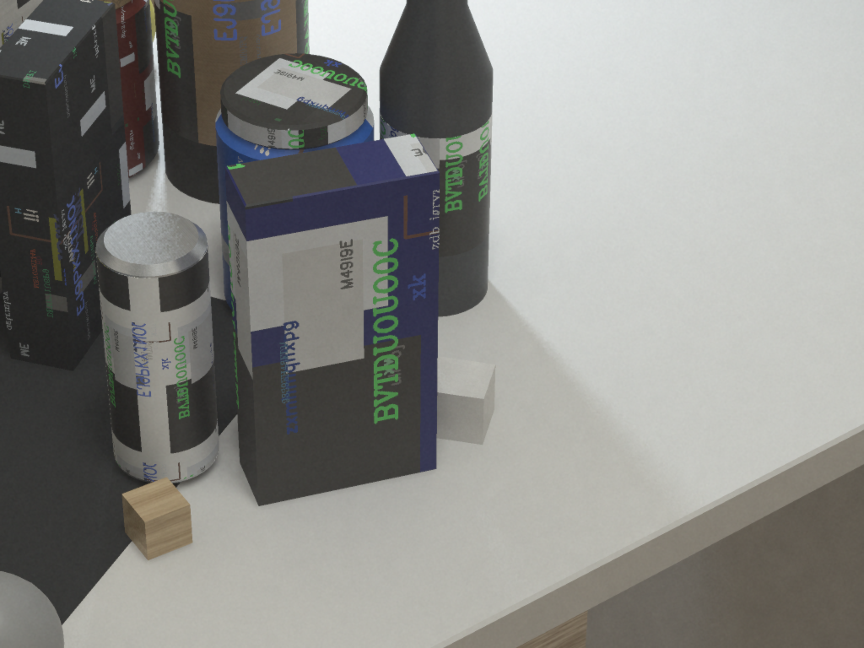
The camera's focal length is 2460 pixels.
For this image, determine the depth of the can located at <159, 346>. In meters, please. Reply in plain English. About 1.17 m.
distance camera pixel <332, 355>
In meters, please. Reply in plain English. 1.18 m from the camera.
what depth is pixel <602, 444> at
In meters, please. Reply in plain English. I'd say 1.26 m.
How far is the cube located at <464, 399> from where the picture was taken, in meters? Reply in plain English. The camera is 1.24 m from the cube located at <464, 399>.
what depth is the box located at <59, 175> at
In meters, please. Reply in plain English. Somewhere near 1.24 m.
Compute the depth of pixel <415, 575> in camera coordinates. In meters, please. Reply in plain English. Close to 1.18 m.
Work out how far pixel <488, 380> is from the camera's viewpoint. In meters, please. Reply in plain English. About 1.25 m from the camera.
